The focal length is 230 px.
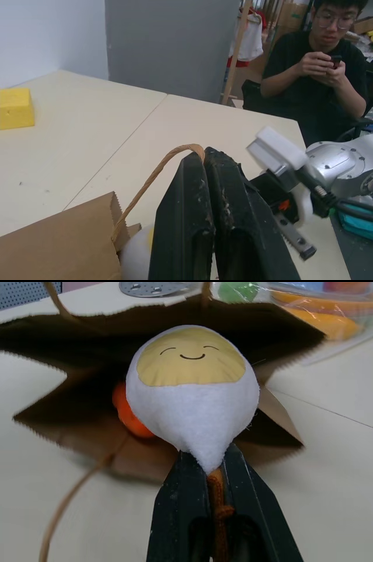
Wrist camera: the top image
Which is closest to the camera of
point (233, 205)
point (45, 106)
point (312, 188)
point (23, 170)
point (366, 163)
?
point (233, 205)

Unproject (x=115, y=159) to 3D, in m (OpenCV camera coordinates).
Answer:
(-0.127, 0.034, 0.413)

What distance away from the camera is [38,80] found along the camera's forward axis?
2.128 feet

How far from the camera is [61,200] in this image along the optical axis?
32.6 cm

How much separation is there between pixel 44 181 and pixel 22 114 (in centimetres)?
18.0

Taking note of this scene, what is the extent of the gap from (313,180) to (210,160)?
0.116 metres

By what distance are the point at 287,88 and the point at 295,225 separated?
2.817ft

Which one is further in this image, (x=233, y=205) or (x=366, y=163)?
(x=366, y=163)

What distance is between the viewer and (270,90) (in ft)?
3.121

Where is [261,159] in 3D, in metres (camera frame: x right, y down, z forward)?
(0.053, 0.013, 0.162)

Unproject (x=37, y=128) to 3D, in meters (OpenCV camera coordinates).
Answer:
(-0.302, -0.026, 0.462)

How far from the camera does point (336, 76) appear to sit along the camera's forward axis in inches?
32.89

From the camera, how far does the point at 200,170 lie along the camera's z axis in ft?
0.243

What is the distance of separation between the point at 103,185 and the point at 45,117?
25.6 centimetres

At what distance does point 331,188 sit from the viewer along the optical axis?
212 millimetres

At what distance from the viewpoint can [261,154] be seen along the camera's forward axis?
16.3 centimetres

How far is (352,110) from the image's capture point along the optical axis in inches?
35.65

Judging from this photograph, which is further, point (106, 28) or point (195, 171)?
point (106, 28)

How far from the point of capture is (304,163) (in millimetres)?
153

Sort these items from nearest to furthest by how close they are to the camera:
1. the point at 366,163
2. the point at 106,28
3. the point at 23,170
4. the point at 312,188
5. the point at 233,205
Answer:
the point at 233,205
the point at 312,188
the point at 366,163
the point at 23,170
the point at 106,28

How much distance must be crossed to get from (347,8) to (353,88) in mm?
296

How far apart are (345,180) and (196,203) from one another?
20.7cm

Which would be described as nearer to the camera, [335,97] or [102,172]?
[102,172]
